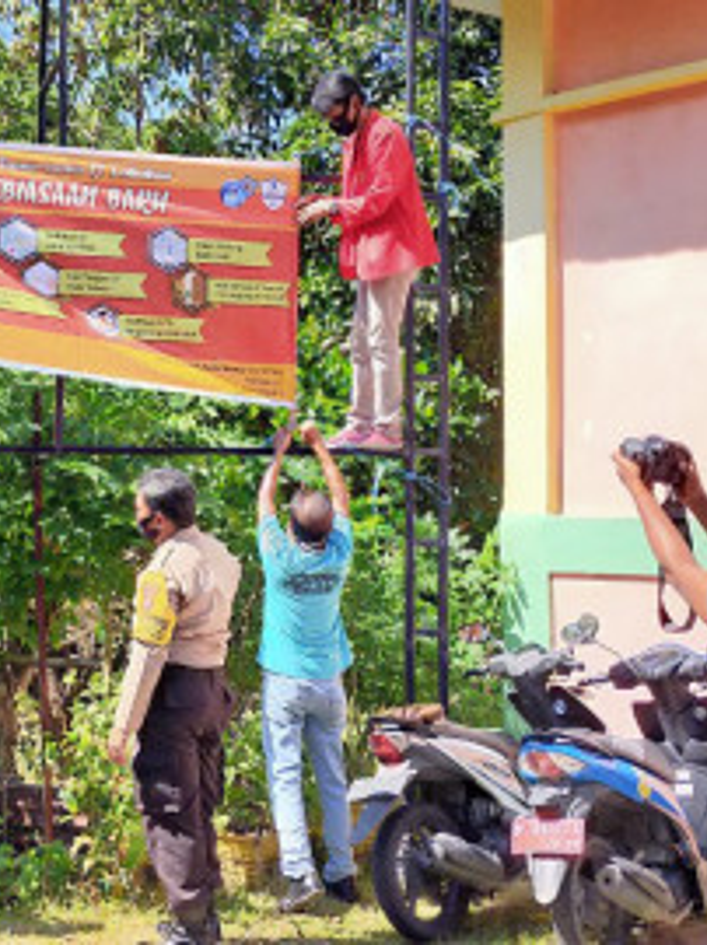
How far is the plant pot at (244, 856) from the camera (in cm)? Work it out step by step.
Endpoints: (248, 831), (248, 888)
Real size ≈ 24.0 cm
Size in pixels = 888 − 831 = 57 px
Focal length ≈ 1610 px
Distance = focal length × real size / size in pixels = 1610 × 24.0 / 57 = 677.9 cm
